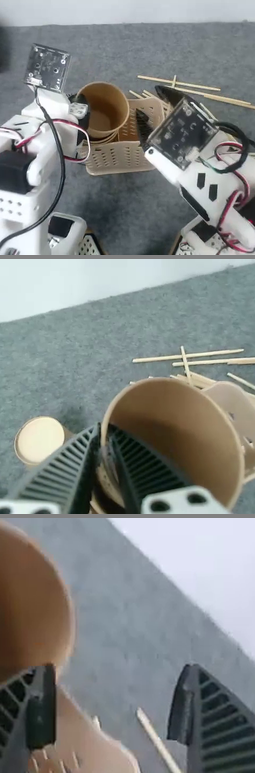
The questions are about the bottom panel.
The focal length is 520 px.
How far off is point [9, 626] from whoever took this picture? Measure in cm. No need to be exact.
Approximately 25 cm.
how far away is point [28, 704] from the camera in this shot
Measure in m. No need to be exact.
Estimated at 0.12 m.
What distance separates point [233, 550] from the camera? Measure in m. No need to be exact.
Looks like 0.55 m.
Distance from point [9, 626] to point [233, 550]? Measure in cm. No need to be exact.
The distance is about 36 cm.
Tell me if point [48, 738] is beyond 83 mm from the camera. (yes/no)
yes
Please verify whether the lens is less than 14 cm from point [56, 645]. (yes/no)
no
